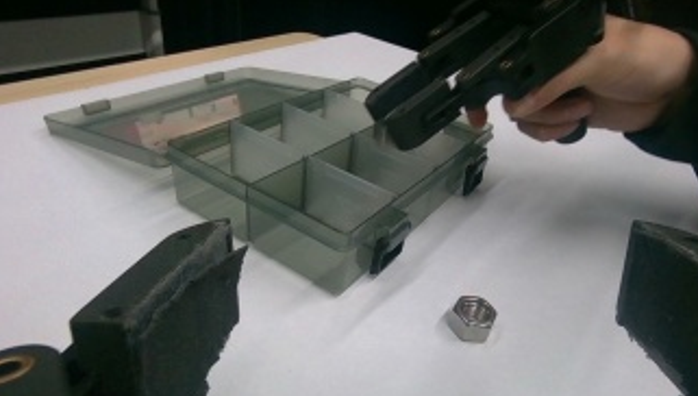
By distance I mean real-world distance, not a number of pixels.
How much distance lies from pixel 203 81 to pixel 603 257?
14.91 inches

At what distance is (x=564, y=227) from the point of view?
325 millimetres

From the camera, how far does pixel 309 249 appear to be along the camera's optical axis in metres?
0.25

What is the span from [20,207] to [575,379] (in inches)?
12.46

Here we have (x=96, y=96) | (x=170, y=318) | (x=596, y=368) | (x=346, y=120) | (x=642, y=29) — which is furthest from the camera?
(x=96, y=96)

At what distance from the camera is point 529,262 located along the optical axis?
288 millimetres

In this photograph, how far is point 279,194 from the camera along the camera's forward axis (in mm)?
274

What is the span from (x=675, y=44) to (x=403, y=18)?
93.7 centimetres

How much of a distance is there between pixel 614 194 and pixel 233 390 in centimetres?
33.1

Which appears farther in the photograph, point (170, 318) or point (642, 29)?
point (642, 29)

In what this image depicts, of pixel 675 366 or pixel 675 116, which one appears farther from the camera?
pixel 675 116

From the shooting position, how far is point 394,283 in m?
0.26

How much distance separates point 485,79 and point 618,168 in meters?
0.26

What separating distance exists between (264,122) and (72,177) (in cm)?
12.7

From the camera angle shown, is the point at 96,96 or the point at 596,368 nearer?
the point at 596,368

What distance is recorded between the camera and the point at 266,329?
0.740 feet

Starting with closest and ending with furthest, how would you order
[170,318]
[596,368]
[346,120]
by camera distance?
1. [170,318]
2. [596,368]
3. [346,120]

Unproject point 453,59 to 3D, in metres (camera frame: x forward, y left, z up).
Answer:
(0.280, -0.063, 0.082)

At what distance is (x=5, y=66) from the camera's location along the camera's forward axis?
1.01 metres

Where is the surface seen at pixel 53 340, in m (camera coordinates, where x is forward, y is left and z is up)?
(0.211, 0.127, -0.062)

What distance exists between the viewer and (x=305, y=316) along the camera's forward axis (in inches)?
9.23

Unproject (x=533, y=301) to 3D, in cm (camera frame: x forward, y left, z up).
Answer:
(25.8, -10.5, -5.9)

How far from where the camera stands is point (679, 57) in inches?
10.39
